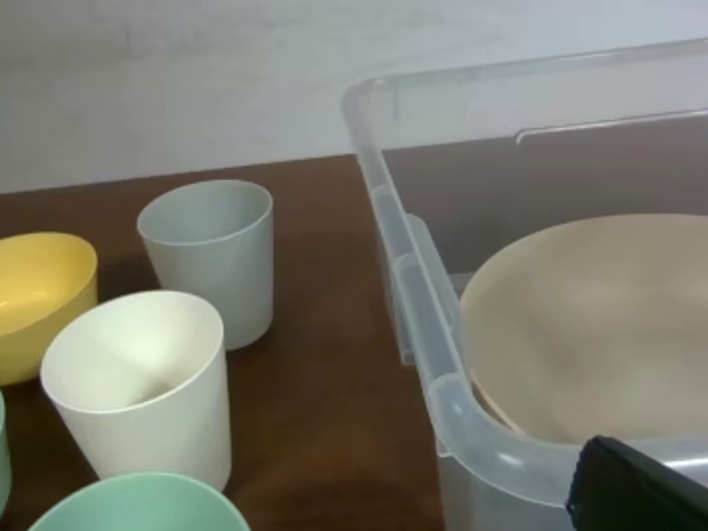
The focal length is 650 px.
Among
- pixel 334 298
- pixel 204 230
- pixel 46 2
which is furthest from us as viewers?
pixel 46 2

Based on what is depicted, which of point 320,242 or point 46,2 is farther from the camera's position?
point 46,2

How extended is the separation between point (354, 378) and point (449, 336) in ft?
0.75

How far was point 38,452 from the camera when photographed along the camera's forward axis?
0.32m

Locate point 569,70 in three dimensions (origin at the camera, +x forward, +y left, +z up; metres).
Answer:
(0.348, -0.110, 0.101)

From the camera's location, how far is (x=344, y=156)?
2.023ft

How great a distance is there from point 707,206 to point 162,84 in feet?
1.42

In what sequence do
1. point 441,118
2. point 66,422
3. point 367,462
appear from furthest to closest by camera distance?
point 441,118, point 367,462, point 66,422

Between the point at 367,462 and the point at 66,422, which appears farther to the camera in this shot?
the point at 367,462

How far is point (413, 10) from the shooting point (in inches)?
22.14

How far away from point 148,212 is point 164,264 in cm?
3.6

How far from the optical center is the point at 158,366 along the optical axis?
1.002ft

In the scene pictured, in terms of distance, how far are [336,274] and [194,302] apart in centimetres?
17.0

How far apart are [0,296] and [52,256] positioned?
47 mm

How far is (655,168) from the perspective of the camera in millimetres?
388

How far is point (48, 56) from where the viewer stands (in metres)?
0.55

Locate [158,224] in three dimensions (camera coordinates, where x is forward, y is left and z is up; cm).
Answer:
(36.7, 11.4, 2.4)

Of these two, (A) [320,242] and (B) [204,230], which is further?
(A) [320,242]

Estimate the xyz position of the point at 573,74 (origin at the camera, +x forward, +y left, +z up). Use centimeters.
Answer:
(35.0, -11.3, 9.9)

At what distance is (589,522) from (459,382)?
3.4 centimetres

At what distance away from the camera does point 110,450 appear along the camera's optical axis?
0.794 feet

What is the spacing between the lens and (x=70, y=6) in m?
0.53

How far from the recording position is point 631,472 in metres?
0.09
